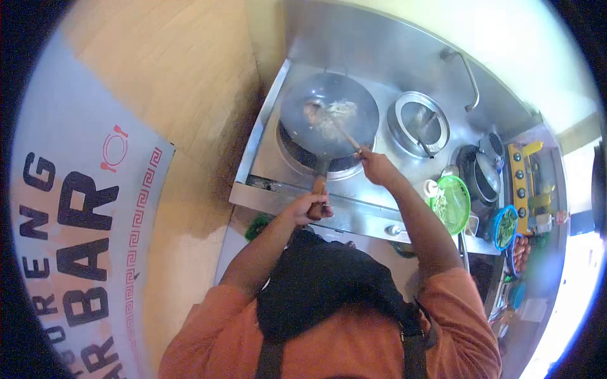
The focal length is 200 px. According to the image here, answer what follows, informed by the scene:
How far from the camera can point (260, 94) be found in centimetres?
105.5

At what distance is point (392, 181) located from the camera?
0.402 meters

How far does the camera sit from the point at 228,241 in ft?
4.243

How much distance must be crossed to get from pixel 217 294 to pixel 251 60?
1091mm

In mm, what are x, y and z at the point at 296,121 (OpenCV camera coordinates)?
(-47, -246, 663)

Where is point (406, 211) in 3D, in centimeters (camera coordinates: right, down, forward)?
(20.5, 4.5, 37.6)

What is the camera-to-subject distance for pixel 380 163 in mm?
437

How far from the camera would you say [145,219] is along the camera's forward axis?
18.19 inches

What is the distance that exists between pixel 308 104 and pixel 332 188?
0.318 meters

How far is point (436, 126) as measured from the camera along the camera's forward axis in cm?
74.5

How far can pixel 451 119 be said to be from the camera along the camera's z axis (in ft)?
2.511

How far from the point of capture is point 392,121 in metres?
0.775

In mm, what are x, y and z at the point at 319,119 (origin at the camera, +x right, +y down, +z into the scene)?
(36, -278, 724)

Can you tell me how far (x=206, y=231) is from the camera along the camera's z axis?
96.6 cm

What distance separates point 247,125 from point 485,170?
1284 millimetres

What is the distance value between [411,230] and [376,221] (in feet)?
1.265
